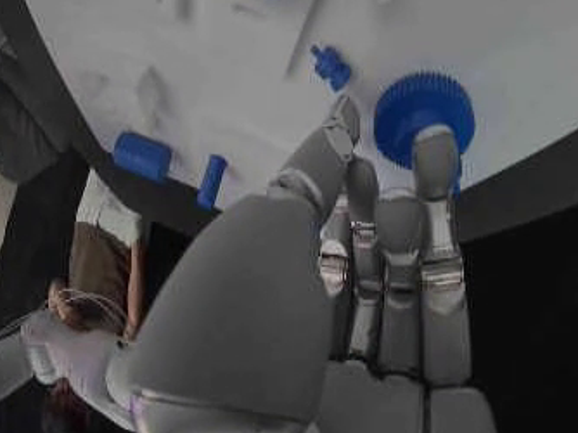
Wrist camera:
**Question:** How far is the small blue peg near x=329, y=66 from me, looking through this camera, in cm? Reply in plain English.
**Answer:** The small blue peg near x=329, y=66 is at a depth of 10.5 cm.

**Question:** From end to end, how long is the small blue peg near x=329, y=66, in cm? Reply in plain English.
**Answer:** Physically, the small blue peg near x=329, y=66 is about 2.2 cm in length.

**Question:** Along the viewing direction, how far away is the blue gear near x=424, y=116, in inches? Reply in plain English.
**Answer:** The blue gear near x=424, y=116 lies at roughly 4.2 in from the camera.

